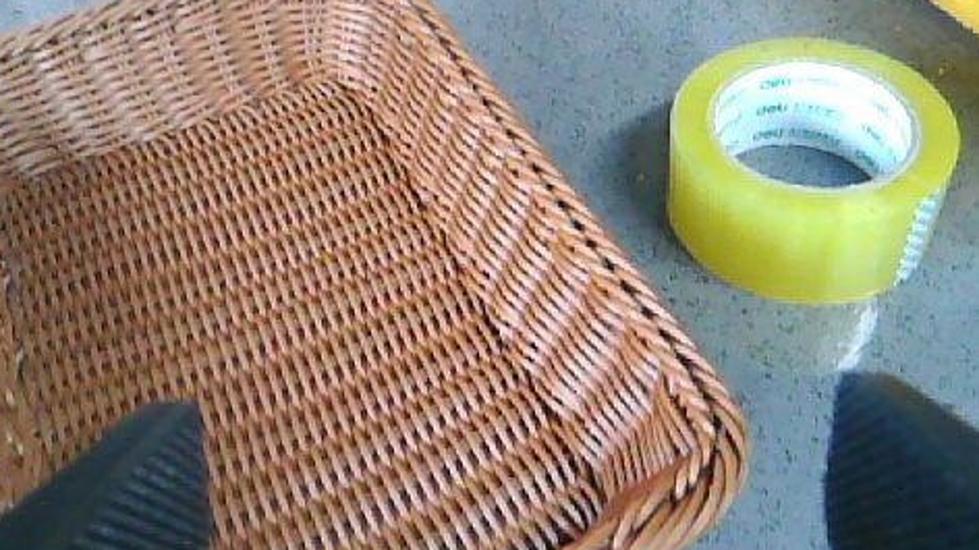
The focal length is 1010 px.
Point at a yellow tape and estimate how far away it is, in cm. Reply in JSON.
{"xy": [782, 239], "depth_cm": 38.6}
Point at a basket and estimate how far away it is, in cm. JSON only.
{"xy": [239, 187], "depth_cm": 45.3}
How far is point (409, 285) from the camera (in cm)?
40.9
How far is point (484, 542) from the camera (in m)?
0.33
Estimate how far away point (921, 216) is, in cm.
38.3
